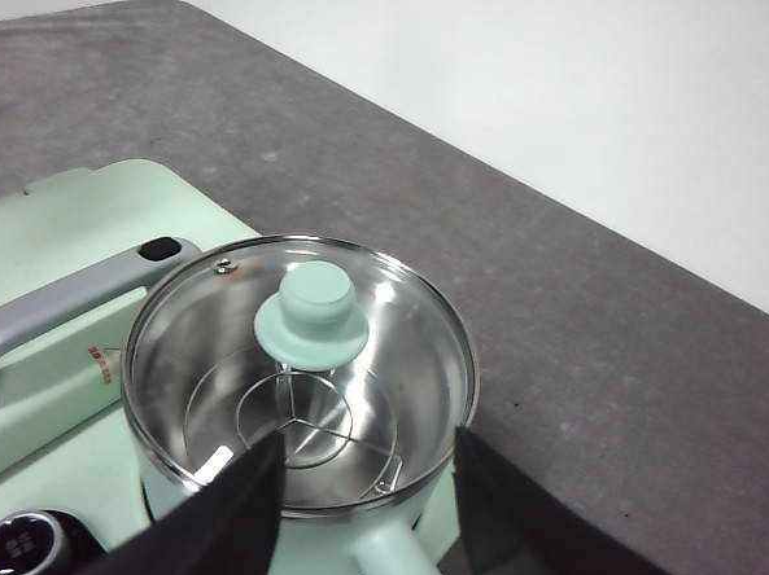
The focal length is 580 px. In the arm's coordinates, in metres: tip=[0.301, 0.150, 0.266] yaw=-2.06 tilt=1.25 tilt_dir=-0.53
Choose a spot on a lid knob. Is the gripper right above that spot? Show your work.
Lid knob: pixel (313, 315)
Where the gripper would land: below the picture
Error right in the picture ≈ -0.016 m
Error up in the picture ≈ 0.100 m
Picture right, in the arm's axes = (cos(yaw), sin(yaw)) = (cos(-2.06), sin(-2.06)) = (-0.470, -0.883)
Picture up, in the arm's axes = (-sin(yaw), cos(yaw)) = (0.883, -0.470)
Move = error right × picture right + error up × picture up = -0.016 × (-0.470, -0.883) + 0.100 × (0.883, -0.470) = (0.096, -0.033) m
Goal = tip + move = (0.301, 0.150) + (0.096, -0.033) = (0.397, 0.117) m
Distance to move = √(0.096² + (-0.033)²) = 0.102 m
Lined up (within 0.02 m)? 0.102 ≥ 0.02, so no
